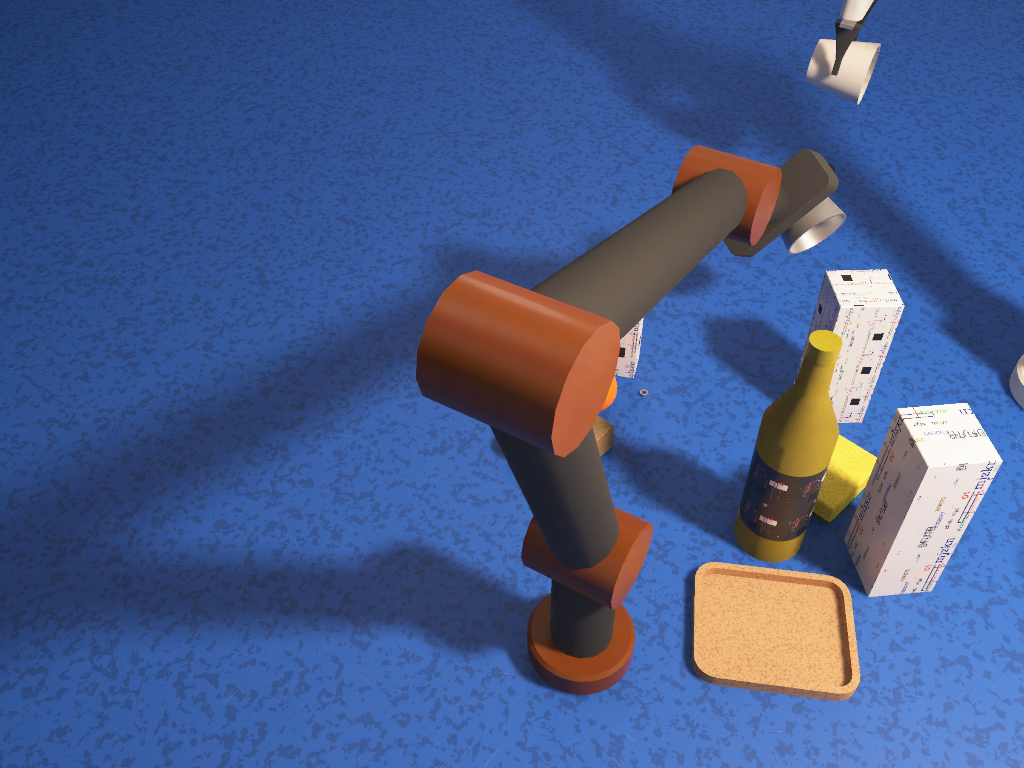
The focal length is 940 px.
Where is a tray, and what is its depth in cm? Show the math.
Pixel: (774, 631)
Edge pixels: (693, 621), (855, 640)
Apparent span = sqrt((855 - 693)^2 + (640 - 621)^2) = 163 px
Actual span: about 16.5 cm
Distance = focal length * actual span / apparent span = 940 * 16.5 / 163 = 95.2 cm
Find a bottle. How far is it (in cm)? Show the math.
Pixel: (790, 458)
Edge pixels: (758, 433), (830, 457)
Apparent span = sqrt((830 - 758)^2 + (457 - 433)^2) = 76 px
Actual span: about 7.3 cm
Distance = focal length * actual span / apparent span = 940 * 7.3 / 76 = 90.3 cm
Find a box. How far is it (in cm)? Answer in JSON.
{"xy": [862, 332], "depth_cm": 109.3}
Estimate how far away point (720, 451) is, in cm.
117.2
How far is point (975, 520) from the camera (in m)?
1.093
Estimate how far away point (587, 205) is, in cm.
155.2
